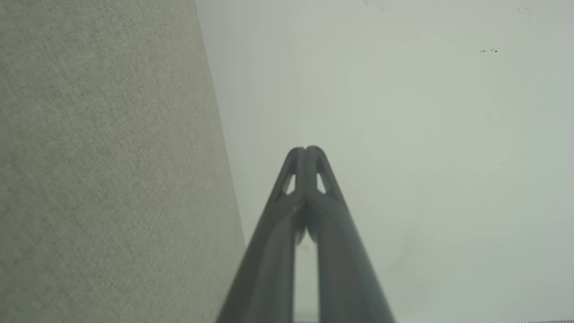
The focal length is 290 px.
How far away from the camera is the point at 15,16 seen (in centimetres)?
13.5

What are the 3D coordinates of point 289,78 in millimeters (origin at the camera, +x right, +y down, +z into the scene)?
(5, -171, 595)

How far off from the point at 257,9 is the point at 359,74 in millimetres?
232

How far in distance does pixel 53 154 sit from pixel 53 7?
77mm

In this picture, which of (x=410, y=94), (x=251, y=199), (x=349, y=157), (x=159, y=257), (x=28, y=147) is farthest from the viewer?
(x=251, y=199)

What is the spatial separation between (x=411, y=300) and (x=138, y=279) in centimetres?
95.6

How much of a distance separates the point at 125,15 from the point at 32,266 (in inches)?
6.40

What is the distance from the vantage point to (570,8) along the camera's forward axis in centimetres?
44.0

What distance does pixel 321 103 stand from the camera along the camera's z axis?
2.037 ft

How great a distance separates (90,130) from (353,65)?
485mm

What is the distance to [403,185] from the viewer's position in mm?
739

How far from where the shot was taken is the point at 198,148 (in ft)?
1.077

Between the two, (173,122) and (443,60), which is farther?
(443,60)

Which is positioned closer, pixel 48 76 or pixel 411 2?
pixel 48 76

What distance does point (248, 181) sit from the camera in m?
0.786

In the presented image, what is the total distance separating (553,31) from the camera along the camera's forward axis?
18.43 inches

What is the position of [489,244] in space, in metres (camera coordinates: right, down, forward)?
(0.583, 0.242, 0.803)

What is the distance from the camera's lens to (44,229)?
0.162 m

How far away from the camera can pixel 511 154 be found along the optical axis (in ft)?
2.117

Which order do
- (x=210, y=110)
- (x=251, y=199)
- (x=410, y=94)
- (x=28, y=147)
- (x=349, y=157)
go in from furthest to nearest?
(x=251, y=199) → (x=349, y=157) → (x=410, y=94) → (x=210, y=110) → (x=28, y=147)

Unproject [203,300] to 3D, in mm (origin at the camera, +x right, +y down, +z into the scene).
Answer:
(-94, 158, 355)

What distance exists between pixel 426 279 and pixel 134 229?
945 millimetres

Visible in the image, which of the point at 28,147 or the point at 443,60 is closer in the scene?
the point at 28,147
